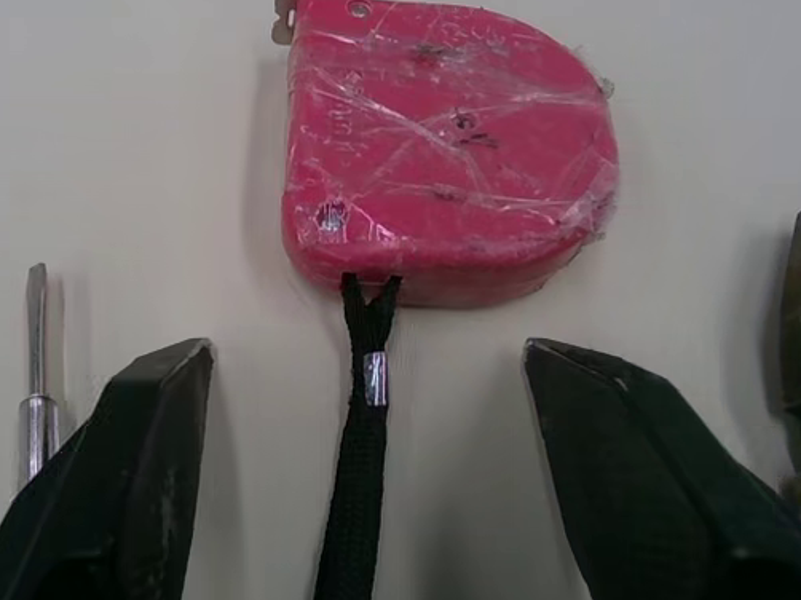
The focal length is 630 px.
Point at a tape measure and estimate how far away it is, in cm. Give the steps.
Pixel: (442, 138)
Opposite edges: (287, 145), (617, 159)
Size in the image = √((617 − 287)² + (159 − 145)²) = 330 px
Actual size ≈ 5.5 cm
Distance from the camera = focal length × actual size / size in the image = 630 × 5.5 / 330 = 10.5 cm
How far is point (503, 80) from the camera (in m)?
0.110
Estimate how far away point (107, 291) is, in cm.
10.5
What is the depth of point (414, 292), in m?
0.104
